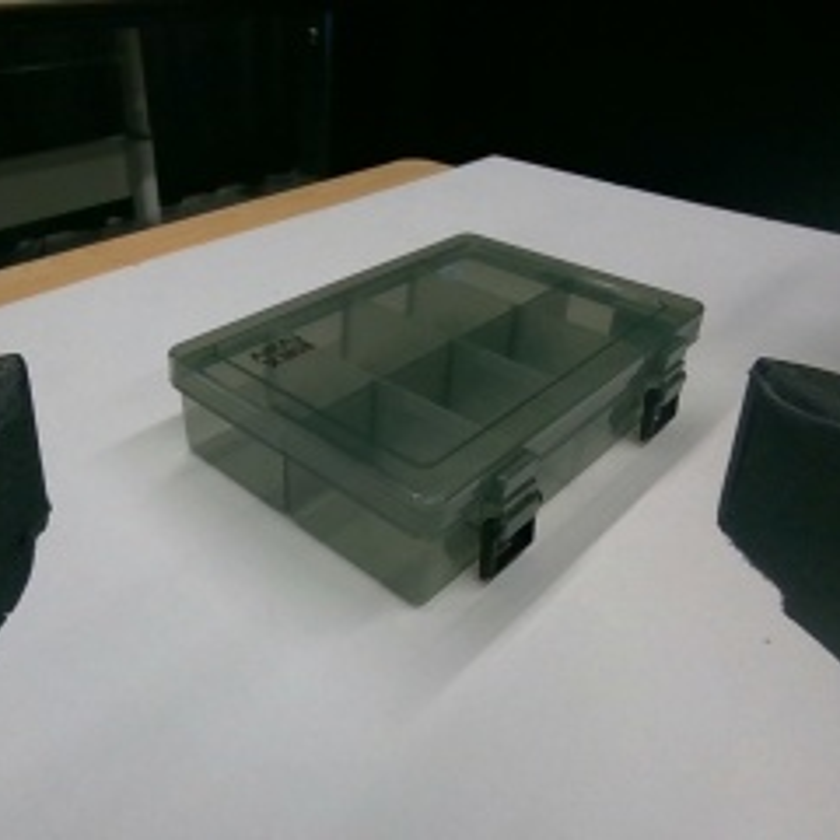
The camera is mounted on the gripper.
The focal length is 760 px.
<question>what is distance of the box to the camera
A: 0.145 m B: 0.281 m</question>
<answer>B</answer>
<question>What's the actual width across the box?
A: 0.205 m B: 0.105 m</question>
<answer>A</answer>
